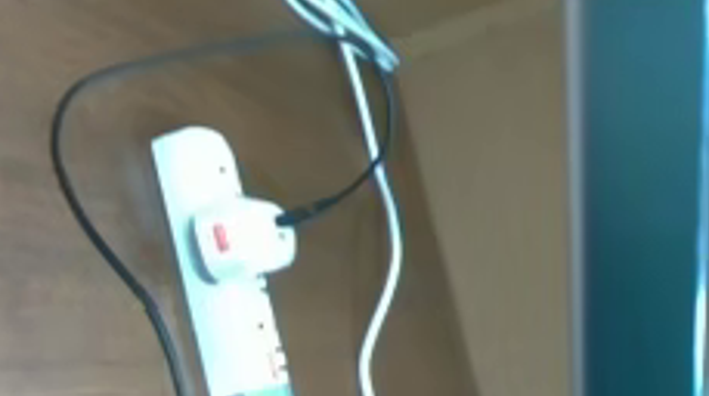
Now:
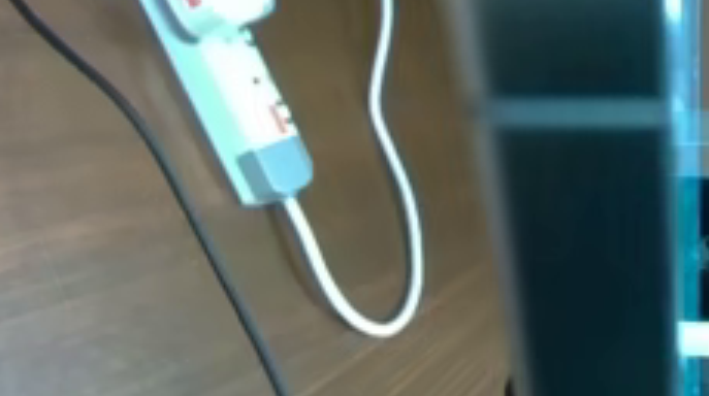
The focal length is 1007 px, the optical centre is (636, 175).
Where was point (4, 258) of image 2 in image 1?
out of view
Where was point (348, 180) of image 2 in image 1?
out of view
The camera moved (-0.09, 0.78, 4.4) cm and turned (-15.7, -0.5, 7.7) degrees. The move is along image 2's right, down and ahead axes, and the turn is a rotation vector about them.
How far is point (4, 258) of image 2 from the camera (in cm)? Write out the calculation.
Match in image 1: out of view, so can't triangulate
Depth ≈ 43.1 cm
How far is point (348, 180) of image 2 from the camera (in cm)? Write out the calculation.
Match in image 1: out of view, so can't triangulate
Depth ≈ 70.7 cm
